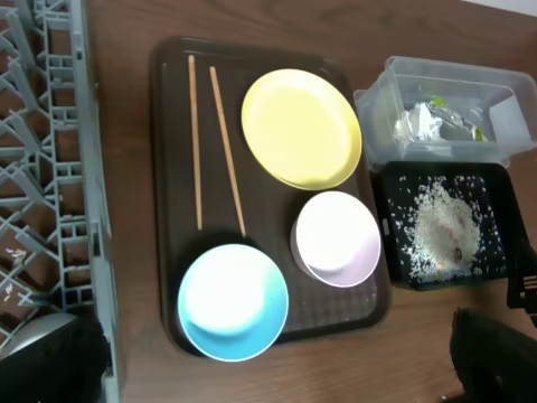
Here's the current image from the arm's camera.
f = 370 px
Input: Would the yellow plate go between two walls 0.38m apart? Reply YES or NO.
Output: YES
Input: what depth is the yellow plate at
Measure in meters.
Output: 0.527
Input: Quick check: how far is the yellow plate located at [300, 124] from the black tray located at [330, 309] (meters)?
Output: 0.259
